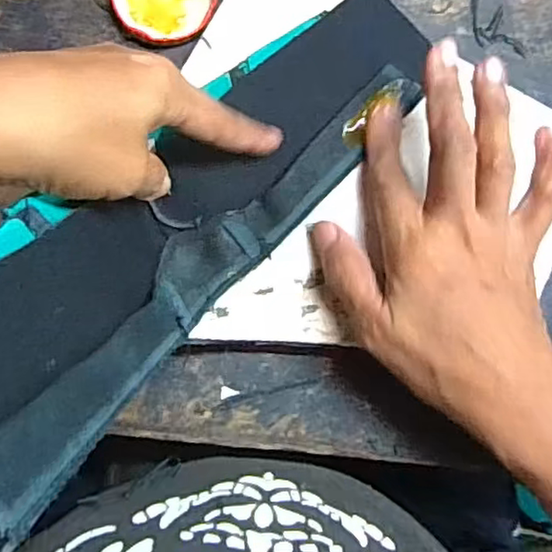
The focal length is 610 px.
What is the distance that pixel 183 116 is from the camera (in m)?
0.244

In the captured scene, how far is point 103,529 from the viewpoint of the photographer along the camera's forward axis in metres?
0.301

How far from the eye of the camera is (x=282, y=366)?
33.3cm

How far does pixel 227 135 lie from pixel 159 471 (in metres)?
0.184

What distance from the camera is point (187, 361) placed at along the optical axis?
32.7cm

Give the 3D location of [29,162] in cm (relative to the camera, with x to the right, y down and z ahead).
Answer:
(-8.1, -3.7, 19.2)

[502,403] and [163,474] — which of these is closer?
[502,403]

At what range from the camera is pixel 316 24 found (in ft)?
1.033

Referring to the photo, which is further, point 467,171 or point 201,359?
point 201,359

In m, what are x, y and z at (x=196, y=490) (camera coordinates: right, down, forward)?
(-0.041, 0.105, 0.318)

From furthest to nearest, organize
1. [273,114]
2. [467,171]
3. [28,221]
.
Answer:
[273,114] > [467,171] > [28,221]

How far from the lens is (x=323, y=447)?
1.104 feet

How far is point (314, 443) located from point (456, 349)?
98 mm

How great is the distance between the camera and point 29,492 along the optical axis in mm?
176

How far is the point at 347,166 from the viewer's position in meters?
0.317

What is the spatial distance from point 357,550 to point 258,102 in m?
0.215

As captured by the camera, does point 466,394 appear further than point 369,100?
No

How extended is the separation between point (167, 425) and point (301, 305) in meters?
0.093

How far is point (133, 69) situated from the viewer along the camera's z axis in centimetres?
21.7

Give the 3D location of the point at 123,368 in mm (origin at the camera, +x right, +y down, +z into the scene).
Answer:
(-58, 34, 231)

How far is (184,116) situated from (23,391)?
12.3 centimetres

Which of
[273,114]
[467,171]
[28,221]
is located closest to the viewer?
[28,221]

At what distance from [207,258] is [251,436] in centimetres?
9.9
